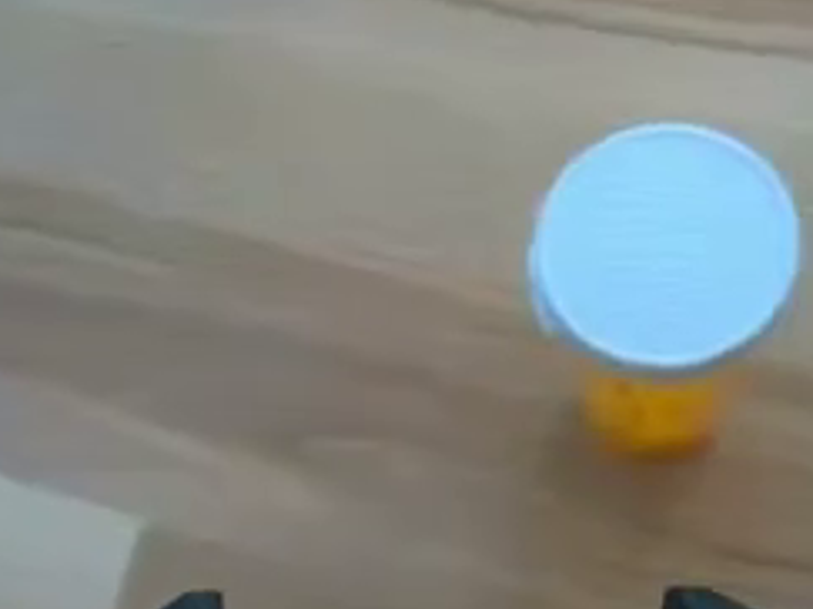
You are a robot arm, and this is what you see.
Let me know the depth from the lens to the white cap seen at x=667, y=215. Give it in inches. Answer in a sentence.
From the viewpoint of this photo, the white cap seen at x=667, y=215 is 4.4 in away.

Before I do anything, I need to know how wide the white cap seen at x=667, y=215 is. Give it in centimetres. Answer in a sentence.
In reality, the white cap seen at x=667, y=215 is 2.7 cm wide.

